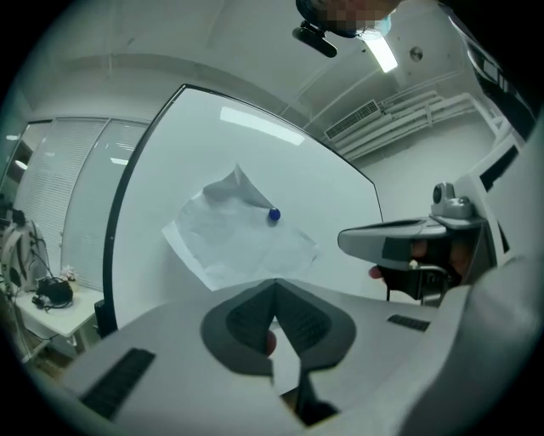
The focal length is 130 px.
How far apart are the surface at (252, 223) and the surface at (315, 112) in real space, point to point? About 2.349 m
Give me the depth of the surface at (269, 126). About 0.356 m
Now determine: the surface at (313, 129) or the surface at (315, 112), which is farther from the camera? The surface at (313, 129)
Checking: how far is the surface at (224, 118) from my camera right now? About 0.280 m
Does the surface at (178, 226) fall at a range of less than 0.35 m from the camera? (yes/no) Yes
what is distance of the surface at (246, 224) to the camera About 0.246 m
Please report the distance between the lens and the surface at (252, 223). About 0.252 m
